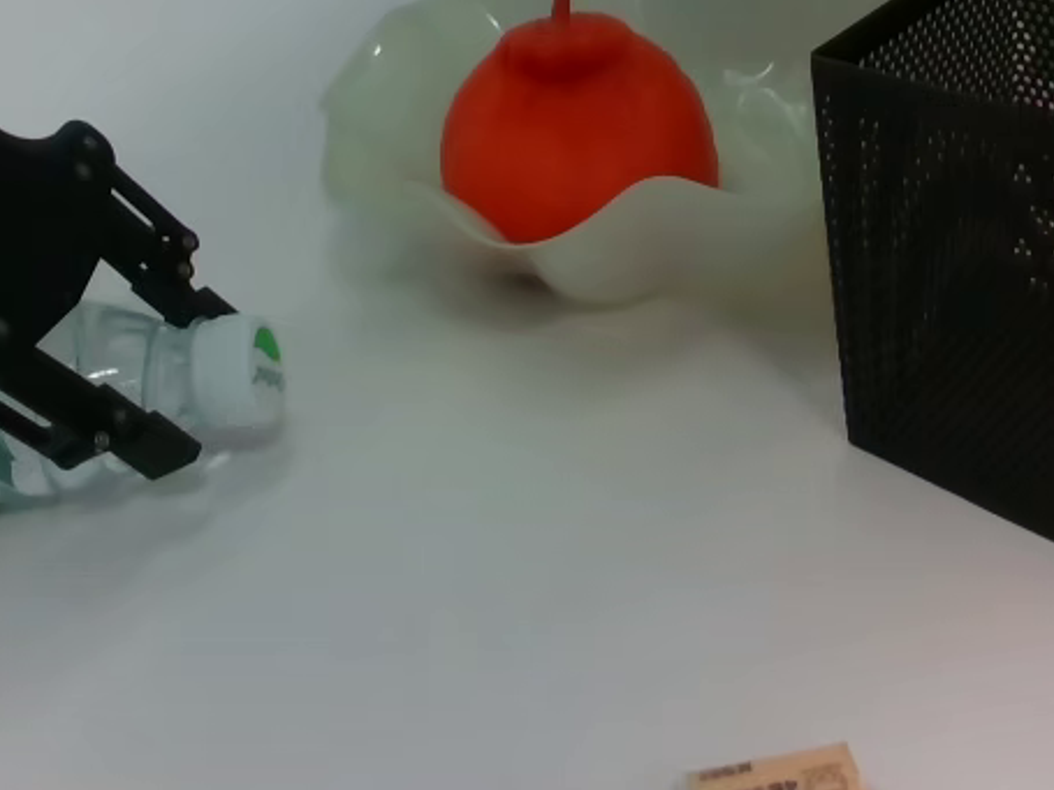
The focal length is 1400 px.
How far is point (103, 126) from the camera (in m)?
0.654
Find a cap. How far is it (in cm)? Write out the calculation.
Pixel: (239, 383)
Opposite edges: (237, 316), (237, 429)
Apparent size = 429 - 316 = 113 px
Real size ≈ 3.2 cm
Depth = focal length · real size / apparent size = 1400 · 3.2 / 113 = 39.6 cm
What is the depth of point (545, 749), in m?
0.308
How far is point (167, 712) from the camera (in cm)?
34.7
